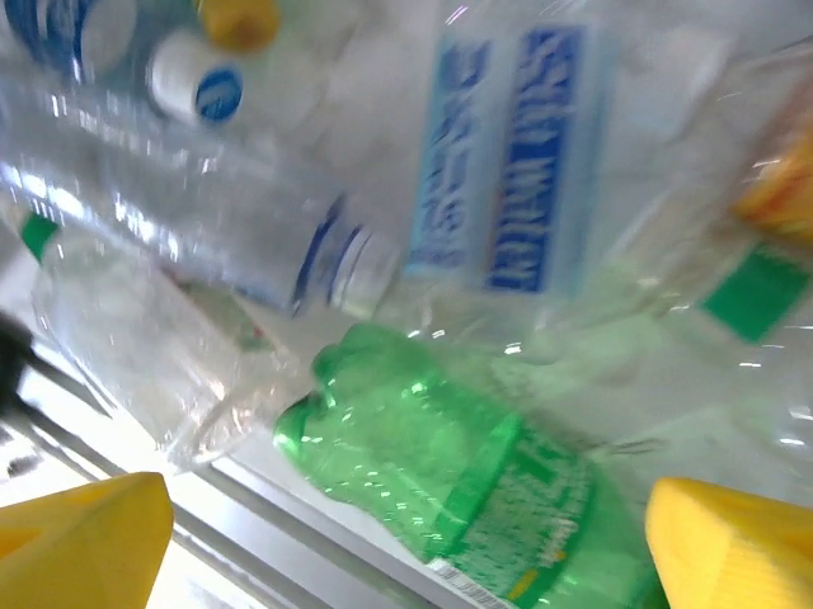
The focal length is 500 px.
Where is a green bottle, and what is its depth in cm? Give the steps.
Location: (515, 519)
Edge pixels: (429, 567), (529, 427)
Apparent size = √((529 - 429)² + (567 - 427)²) = 172 px
True size ≈ 5.5 cm
Distance = focal length · true size / apparent size = 500 · 5.5 / 172 = 16.0 cm
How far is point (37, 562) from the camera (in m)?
0.062
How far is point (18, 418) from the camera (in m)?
0.292
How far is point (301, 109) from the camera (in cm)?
22.8
